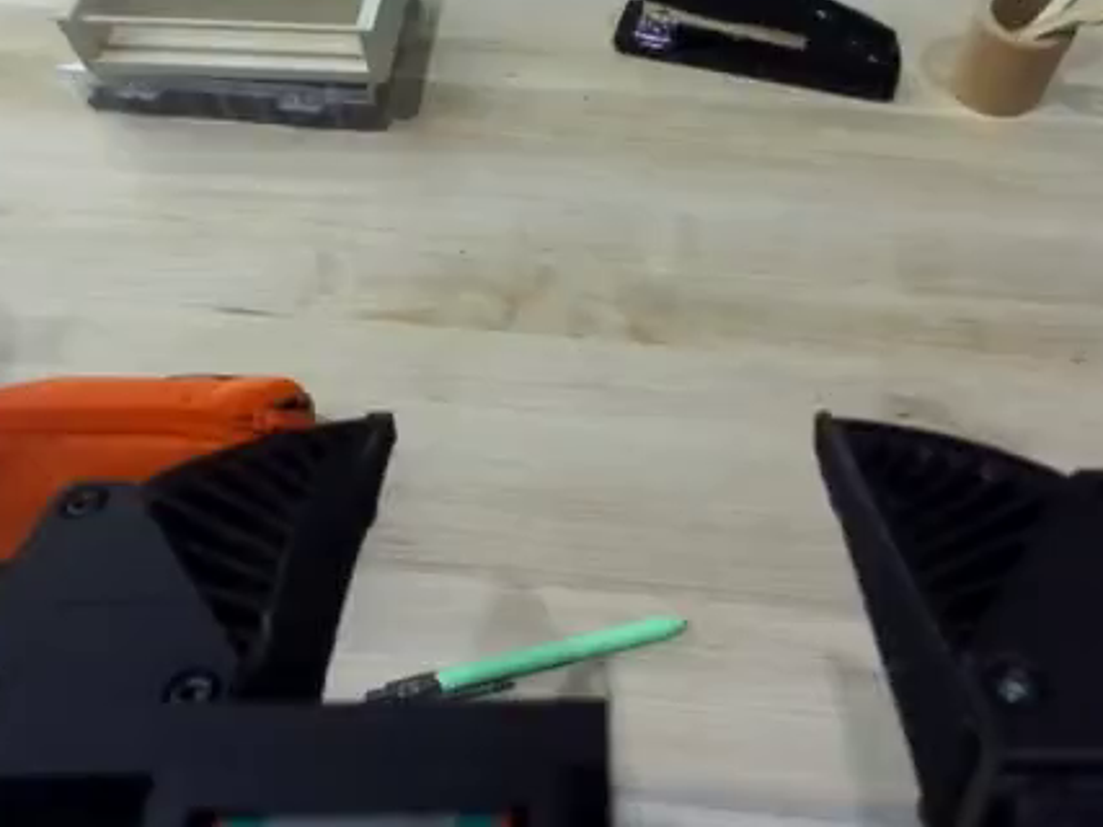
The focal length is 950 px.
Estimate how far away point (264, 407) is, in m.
0.42
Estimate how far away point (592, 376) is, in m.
0.51
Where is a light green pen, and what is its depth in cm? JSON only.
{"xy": [484, 675], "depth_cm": 42.6}
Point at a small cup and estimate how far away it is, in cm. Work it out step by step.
Location: (1006, 63)
Edges: (968, 26), (1054, 69)
Size in pixels = √((1054 - 968)² + (69 - 26)²) = 96 px
Real size ≈ 5.7 cm
Distance from the camera = focal length · real size / size in pixels = 950 · 5.7 / 96 = 56.4 cm
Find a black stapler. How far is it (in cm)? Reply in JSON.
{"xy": [714, 16], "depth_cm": 59.4}
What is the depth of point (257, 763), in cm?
9.8
